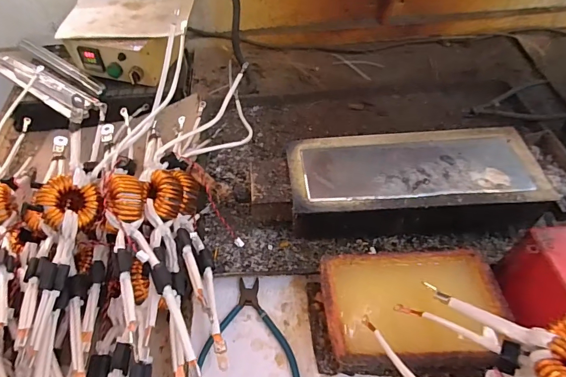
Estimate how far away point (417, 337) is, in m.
0.450
